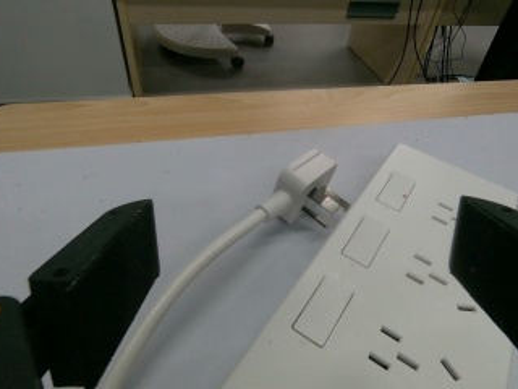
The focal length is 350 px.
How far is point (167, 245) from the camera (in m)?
0.186
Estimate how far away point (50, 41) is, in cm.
114.0
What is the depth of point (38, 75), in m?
1.204
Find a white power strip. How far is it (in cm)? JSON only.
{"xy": [379, 324], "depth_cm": 13.9}
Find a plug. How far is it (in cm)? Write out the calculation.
Pixel: (306, 175)
Endpoints: (296, 219), (333, 160)
Size in pixels = sqrt((333 - 296)**2 + (219 - 160)**2) = 70 px
Real size ~ 3.9 cm
Depth = focal length * real size / size in pixels = 350 * 3.9 / 70 = 19.5 cm
